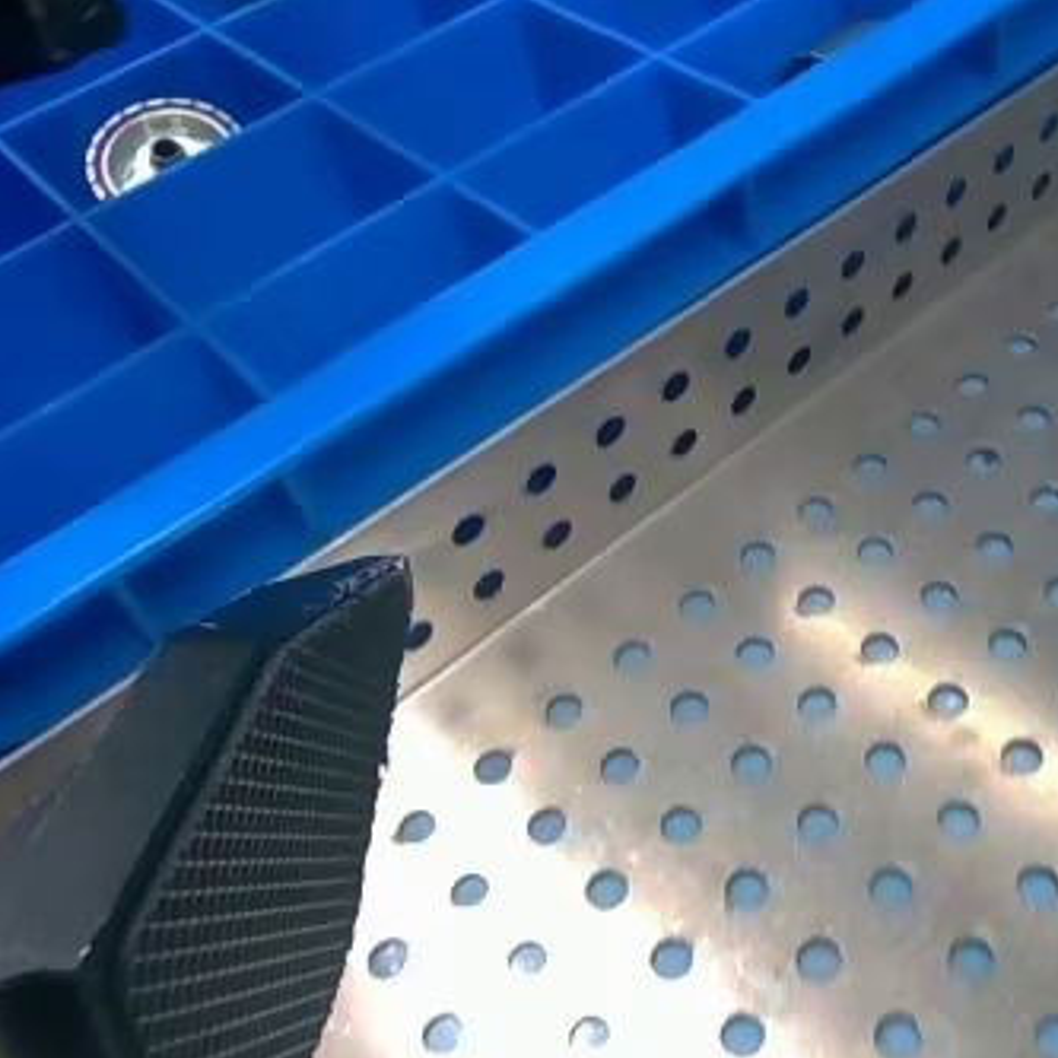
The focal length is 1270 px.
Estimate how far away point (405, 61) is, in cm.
31.2
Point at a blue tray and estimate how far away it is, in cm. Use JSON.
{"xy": [494, 166], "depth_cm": 28.1}
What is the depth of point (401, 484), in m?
0.213
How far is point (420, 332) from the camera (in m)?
0.207
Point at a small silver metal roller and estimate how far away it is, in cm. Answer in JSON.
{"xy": [147, 138], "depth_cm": 29.9}
